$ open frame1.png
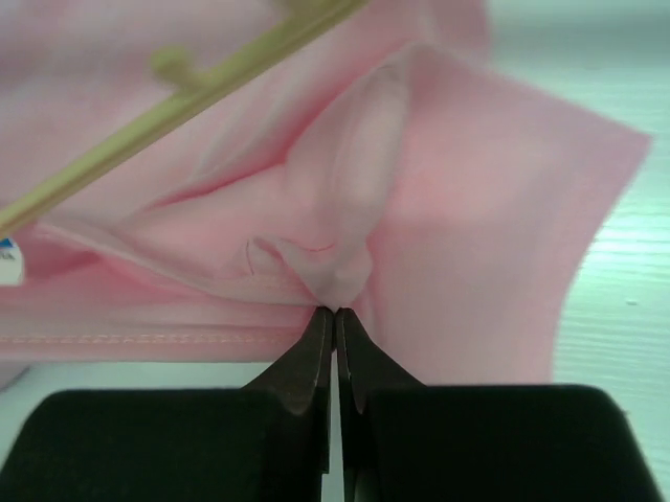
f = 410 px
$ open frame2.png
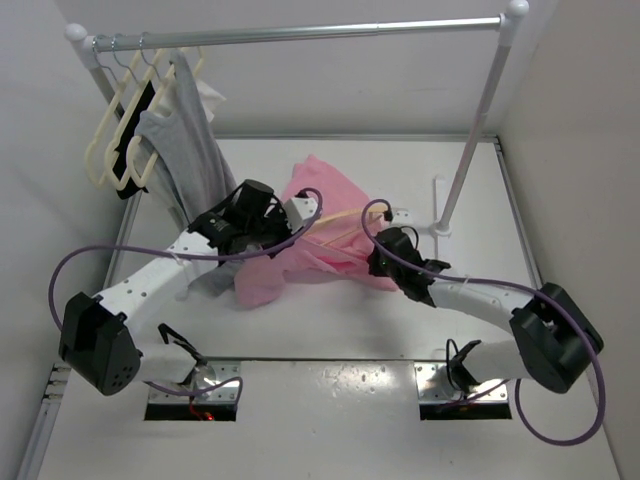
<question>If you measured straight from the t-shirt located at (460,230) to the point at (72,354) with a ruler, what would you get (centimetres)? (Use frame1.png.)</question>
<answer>approx 18.3cm</answer>
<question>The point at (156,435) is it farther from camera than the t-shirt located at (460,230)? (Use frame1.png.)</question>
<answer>nope</answer>
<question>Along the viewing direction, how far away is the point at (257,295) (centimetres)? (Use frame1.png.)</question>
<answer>It's about 17.3cm away.</answer>
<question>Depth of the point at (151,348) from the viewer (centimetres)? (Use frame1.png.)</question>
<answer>It's about 17.3cm away.</answer>
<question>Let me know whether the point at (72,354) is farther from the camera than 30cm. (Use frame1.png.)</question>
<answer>nope</answer>
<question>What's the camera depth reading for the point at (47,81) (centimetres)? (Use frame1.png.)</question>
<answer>I'd estimate 26.3cm.</answer>
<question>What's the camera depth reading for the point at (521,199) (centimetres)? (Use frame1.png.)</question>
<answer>19.1cm, roughly.</answer>
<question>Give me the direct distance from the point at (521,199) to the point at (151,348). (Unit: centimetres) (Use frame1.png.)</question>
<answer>roughly 17.8cm</answer>
